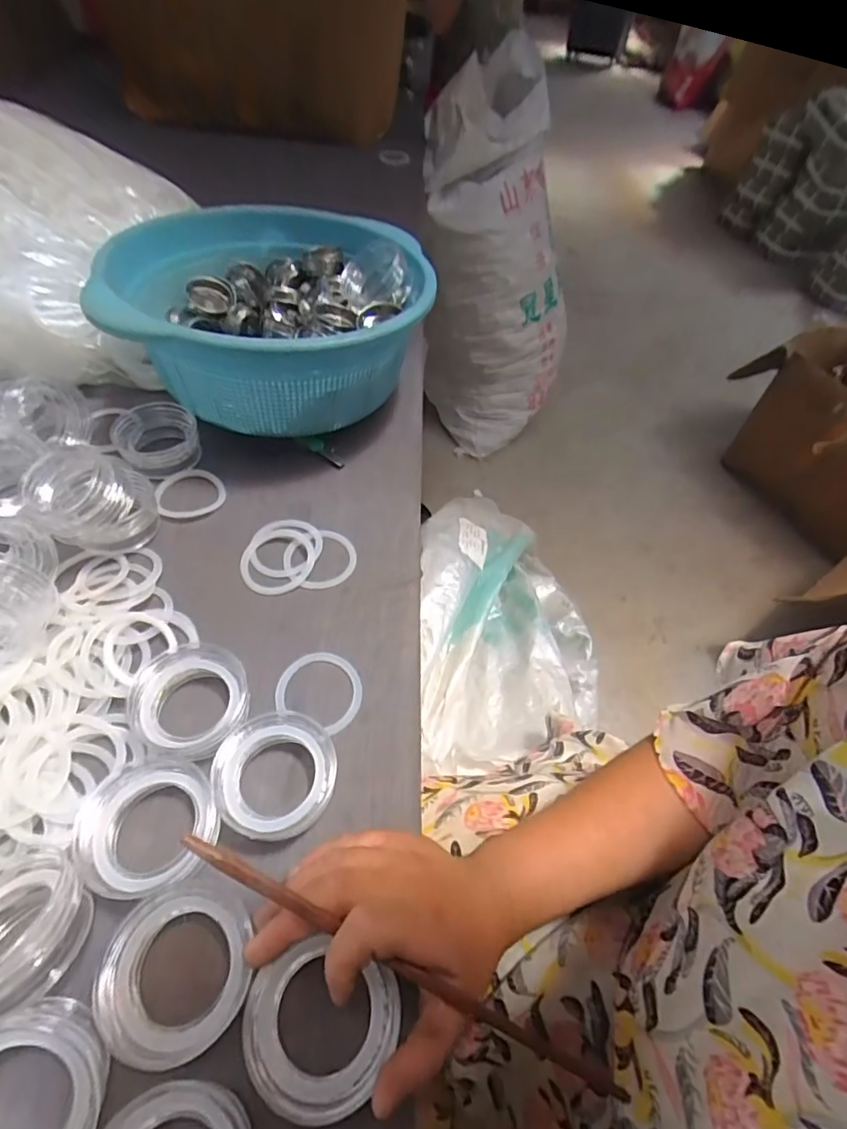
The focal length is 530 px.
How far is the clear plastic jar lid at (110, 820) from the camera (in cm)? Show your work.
Edges: (72, 830), (219, 830)
Actual span ≈ 8.2 cm
Apparent span = 219 − 72 = 147 px
Distance = focal length × actual span / apparent span = 530 × 8.2 / 147 = 29.6 cm
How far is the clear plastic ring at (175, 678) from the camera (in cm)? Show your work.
Edges: (127, 703), (248, 703)
Actual span ≈ 7.7 cm
Apparent span = 248 − 127 = 121 px
Distance = focal length × actual span / apparent span = 530 × 7.7 / 121 = 33.7 cm
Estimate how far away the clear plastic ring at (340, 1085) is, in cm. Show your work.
Edges: (319, 934), (319, 1128)
Actual span ≈ 9.1 cm
Apparent span = 1128 − 934 = 194 px
Distance = focal length × actual span / apparent span = 530 × 9.1 / 194 = 24.9 cm
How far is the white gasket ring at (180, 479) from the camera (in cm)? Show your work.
Edges: (155, 495), (226, 495)
Actual span ≈ 6.2 cm
Apparent span = 226 − 155 = 71 px
Distance = focal length × actual span / apparent span = 530 × 6.2 / 71 = 46.3 cm
